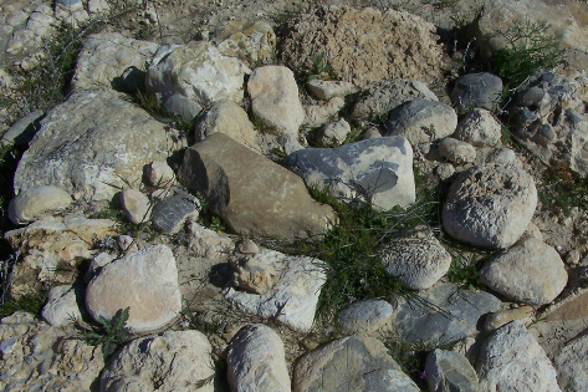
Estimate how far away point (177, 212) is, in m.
3.250
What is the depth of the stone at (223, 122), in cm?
349.4
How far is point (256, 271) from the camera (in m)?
3.045
